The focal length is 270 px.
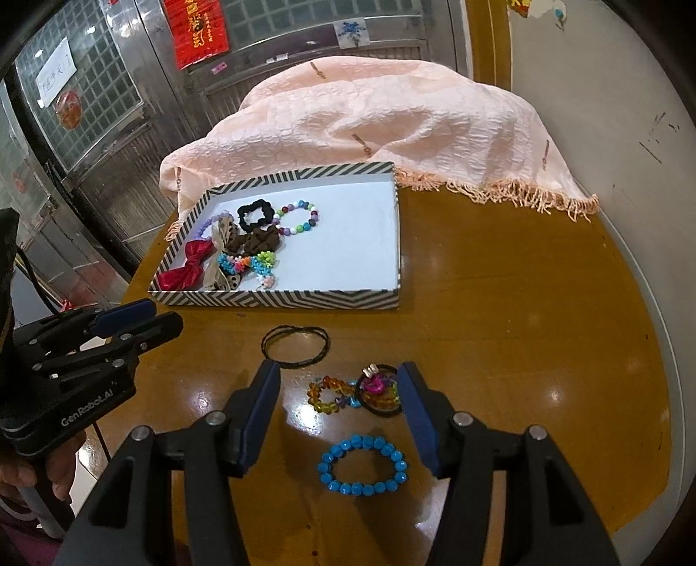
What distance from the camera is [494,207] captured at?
31.3 cm

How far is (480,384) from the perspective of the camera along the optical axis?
0.199 meters

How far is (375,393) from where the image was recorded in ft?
0.684

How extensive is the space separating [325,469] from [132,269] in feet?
5.093

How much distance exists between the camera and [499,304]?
0.773 feet

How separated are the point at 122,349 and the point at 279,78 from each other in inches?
26.11

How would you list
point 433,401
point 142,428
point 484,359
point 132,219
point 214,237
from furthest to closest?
point 132,219 > point 214,237 > point 484,359 > point 433,401 > point 142,428

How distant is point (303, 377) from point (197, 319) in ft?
0.548

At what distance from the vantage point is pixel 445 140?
32.1cm

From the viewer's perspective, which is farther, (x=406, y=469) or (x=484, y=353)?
(x=484, y=353)

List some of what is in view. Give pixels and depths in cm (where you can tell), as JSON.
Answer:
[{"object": "shallow box", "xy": [279, 299], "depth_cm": 26.7}, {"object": "pink charm", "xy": [377, 390], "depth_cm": 21.0}, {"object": "round wooden table", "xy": [522, 314], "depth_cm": 22.3}, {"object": "thin black hair elastic", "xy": [296, 342], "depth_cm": 26.1}, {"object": "blue bead bracelet", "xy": [363, 465]}, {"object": "peach fringed cloth", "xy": [392, 118], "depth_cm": 33.3}]

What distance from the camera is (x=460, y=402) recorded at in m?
0.195

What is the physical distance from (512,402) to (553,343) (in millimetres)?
78

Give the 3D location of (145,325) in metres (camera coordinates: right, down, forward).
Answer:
(-0.117, 0.017, 0.132)

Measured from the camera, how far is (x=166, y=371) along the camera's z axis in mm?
271

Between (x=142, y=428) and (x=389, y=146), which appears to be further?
(x=389, y=146)

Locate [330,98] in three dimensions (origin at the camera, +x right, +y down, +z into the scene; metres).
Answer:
(-0.012, -0.385, 0.412)

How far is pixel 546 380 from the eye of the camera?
0.593 ft
